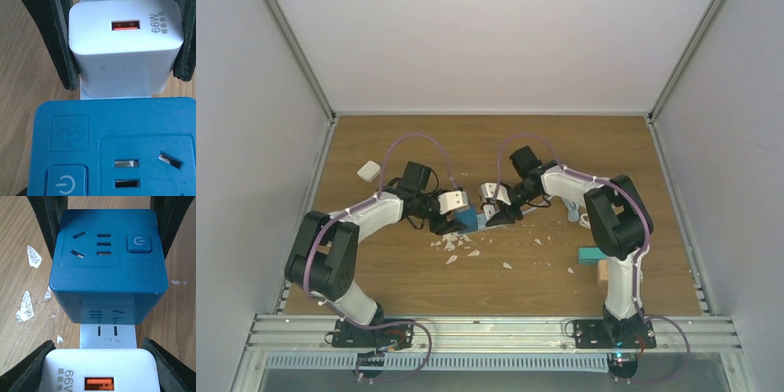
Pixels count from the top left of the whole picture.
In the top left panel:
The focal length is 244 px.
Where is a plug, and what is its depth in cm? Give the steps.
Pixel: (125, 43)
Endpoints: (69, 45), (183, 41)
Size in pixels = √((183 - 69)² + (45 - 41)²) = 114 px
Actual size ≈ 4.9 cm
Depth = focal length · actual size / size in pixels = 244 · 4.9 / 114 = 10.5 cm
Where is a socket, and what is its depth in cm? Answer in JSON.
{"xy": [119, 174], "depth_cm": 7.7}
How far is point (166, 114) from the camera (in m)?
0.083
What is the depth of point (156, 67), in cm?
11.4
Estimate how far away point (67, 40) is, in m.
0.104
